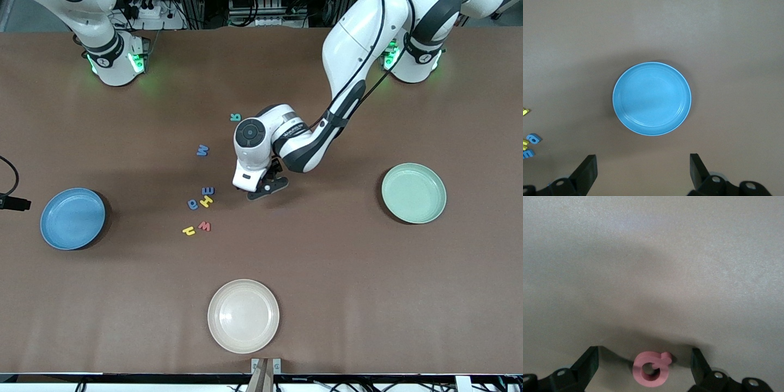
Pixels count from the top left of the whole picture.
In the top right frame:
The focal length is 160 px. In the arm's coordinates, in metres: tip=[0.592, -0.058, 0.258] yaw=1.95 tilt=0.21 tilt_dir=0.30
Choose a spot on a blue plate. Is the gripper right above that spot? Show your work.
Blue plate: pixel (652, 98)
Spot straight below the gripper: (650, 89)
Error right in the picture ≈ 0.003 m
Error up in the picture ≈ -0.024 m
Picture right, in the arm's axes = (cos(yaw), sin(yaw)) = (cos(1.95), sin(1.95)) = (-0.370, 0.929)
Picture up, in the arm's axes = (-sin(yaw), cos(yaw)) = (-0.929, -0.370)
Move = error right × picture right + error up × picture up = 0.003 × (-0.370, 0.929) + (-0.024) × (-0.929, -0.370) = (0.021, 0.012) m
New position = tip + move = (0.592, -0.058) + (0.021, 0.012) = (0.613, -0.046) m
Length of the move = √(0.021² + 0.012²) = 0.024 m
Lined up (within 0.02 m)? 0.024 ≥ 0.02, so no
